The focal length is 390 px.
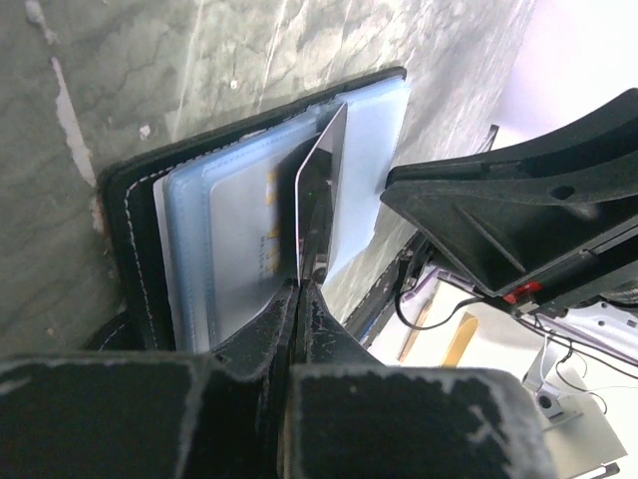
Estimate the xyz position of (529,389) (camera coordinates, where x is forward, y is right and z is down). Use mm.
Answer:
(802, 439, 306)

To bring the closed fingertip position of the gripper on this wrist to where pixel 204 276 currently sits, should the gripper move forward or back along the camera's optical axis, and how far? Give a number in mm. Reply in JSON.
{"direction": "back", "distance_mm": 40}

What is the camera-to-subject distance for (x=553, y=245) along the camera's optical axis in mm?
180

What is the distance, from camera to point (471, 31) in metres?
0.28

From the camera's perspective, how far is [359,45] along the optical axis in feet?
0.49

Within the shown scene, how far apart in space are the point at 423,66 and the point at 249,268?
0.17m

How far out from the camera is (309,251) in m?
0.15

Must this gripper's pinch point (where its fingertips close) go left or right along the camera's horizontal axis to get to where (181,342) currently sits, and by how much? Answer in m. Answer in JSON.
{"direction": "left", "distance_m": 0.042}

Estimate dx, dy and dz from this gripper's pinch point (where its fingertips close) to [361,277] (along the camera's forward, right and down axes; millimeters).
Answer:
(146, 31, 8)

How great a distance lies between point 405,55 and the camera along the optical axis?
19.2 cm

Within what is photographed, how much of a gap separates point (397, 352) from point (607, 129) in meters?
0.68

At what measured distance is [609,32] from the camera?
1.670 ft

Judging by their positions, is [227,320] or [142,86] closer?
[142,86]

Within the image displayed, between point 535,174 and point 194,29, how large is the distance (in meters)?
0.17

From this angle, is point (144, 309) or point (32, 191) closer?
point (32, 191)

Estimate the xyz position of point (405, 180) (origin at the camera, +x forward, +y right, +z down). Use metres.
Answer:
(0.206, 0.046, -0.033)

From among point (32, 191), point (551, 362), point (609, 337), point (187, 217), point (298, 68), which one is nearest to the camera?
point (32, 191)

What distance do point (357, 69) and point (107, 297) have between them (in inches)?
4.88

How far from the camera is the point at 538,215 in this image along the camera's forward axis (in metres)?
0.18

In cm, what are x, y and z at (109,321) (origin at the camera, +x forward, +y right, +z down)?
(9.9, -5.3, 2.0)

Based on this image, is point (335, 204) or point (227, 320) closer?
point (227, 320)

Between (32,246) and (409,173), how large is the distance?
0.555 feet

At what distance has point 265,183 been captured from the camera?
118 millimetres

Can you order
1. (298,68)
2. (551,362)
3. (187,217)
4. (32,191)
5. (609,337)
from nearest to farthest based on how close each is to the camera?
(32,191)
(187,217)
(298,68)
(609,337)
(551,362)

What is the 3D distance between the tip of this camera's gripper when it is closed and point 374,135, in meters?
0.07

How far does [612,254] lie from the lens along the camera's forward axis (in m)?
0.17

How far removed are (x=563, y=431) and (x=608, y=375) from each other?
0.16 metres
